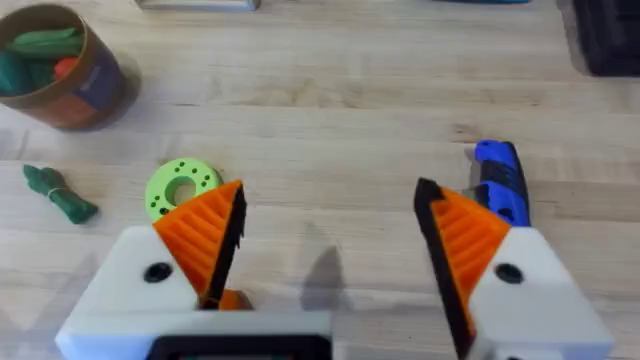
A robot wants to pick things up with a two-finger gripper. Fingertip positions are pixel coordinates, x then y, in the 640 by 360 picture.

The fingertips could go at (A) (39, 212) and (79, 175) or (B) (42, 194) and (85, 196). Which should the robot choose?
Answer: A

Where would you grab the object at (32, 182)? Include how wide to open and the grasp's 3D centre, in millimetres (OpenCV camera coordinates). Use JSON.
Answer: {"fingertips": [[49, 209], [76, 181]], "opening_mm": 44, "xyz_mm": [-324, 26, 453]}

